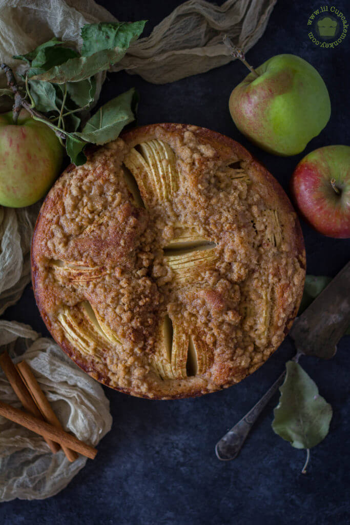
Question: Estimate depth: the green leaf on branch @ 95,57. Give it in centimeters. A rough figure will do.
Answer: 42 centimeters or so.

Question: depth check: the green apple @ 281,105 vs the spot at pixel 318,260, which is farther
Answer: The spot at pixel 318,260 is further.

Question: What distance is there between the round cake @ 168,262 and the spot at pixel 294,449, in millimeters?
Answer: About 225 millimeters apart.

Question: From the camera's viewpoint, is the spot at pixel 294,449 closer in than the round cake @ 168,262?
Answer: no

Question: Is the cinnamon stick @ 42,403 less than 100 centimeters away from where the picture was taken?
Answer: yes

